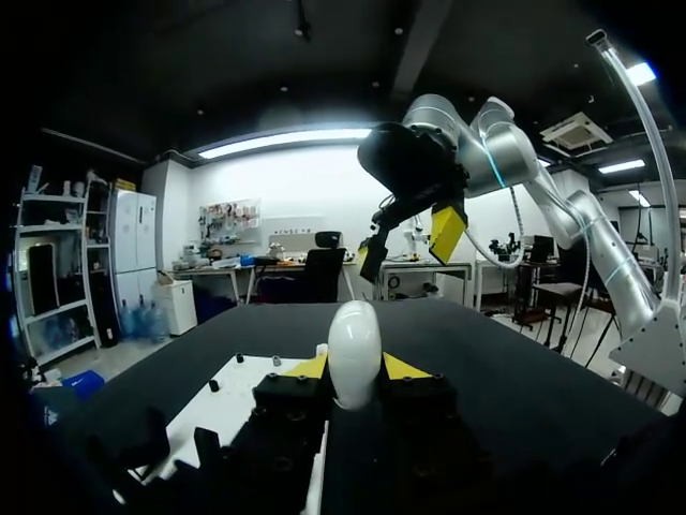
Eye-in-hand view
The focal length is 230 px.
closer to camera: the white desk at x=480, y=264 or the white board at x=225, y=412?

Looks like the white board.

